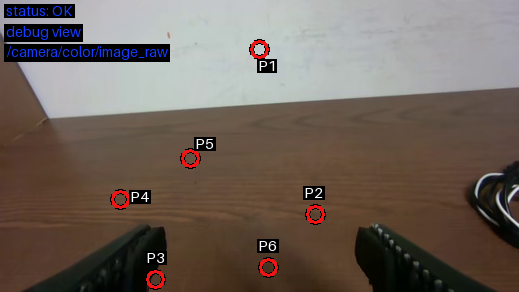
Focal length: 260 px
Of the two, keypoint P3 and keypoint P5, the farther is keypoint P5.
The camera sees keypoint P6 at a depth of 26.3 centimeters.
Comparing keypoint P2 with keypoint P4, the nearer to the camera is keypoint P2.
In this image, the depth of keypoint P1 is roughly 55.5 centimeters.
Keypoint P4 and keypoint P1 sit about 38.9 centimeters from each other.
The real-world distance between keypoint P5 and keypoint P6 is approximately 24.4 centimeters.
